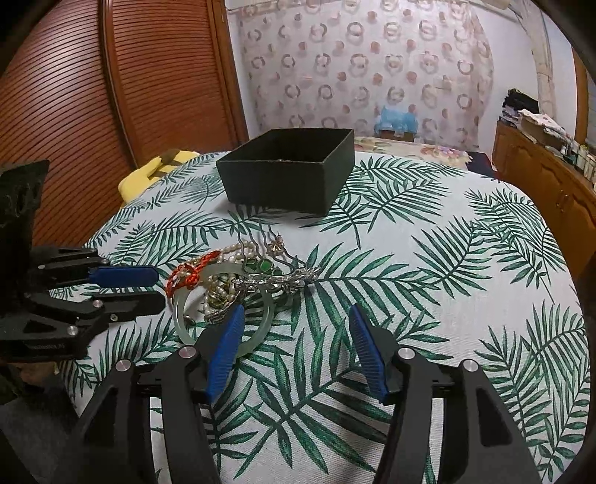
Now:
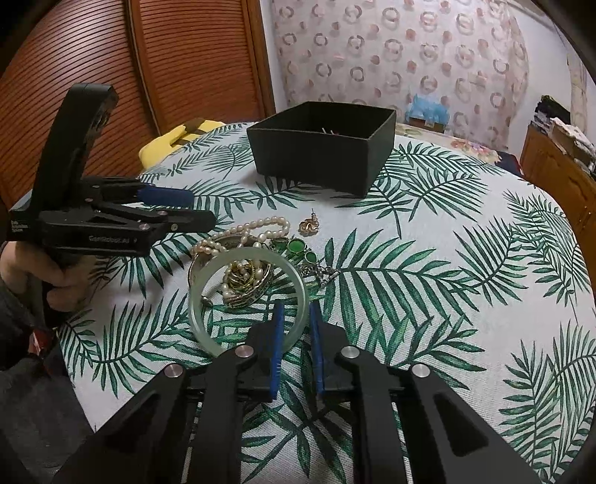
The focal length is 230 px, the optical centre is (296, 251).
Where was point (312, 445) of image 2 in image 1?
[291, 437]
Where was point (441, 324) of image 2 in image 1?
[402, 320]
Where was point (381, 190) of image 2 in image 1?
[341, 207]
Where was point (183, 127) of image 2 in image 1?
[159, 158]
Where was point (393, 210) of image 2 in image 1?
[353, 224]
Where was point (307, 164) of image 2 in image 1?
[271, 190]
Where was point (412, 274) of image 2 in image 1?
[371, 279]
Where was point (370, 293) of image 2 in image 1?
[333, 299]
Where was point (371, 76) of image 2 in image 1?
[339, 93]
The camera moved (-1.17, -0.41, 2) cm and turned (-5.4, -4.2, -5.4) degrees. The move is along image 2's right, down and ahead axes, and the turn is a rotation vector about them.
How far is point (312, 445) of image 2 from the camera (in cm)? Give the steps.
Same point in image 1: (291, 437)
Lens distortion: too large to triangulate
Estimated depth ~ 8.0 cm
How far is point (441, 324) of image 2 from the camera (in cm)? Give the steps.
Same point in image 1: (402, 320)
Lens distortion: too large to triangulate
Estimated depth ~ 11.1 cm
